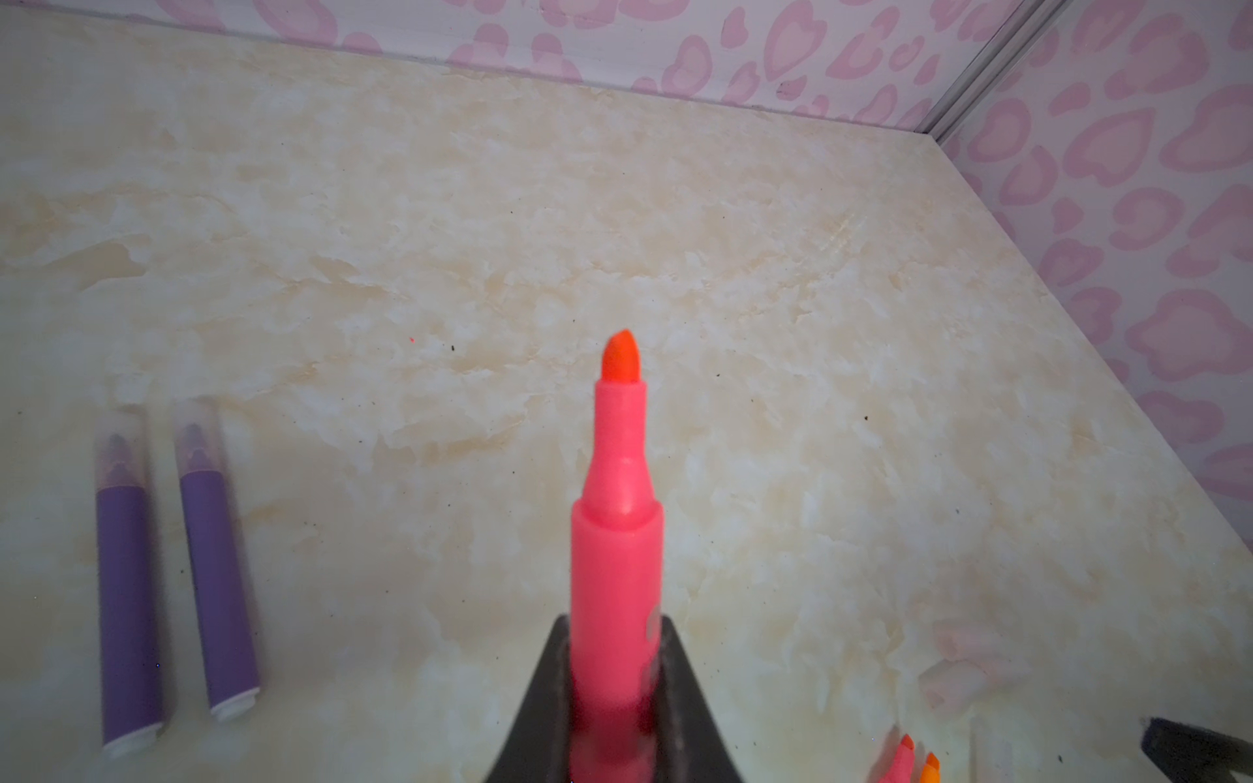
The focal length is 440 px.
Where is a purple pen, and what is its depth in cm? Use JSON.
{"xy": [232, 680], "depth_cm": 17.3}
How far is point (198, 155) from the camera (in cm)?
29.0
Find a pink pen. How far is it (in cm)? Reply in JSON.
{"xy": [615, 515], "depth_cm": 6.4}
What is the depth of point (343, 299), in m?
0.271
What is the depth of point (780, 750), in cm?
22.3
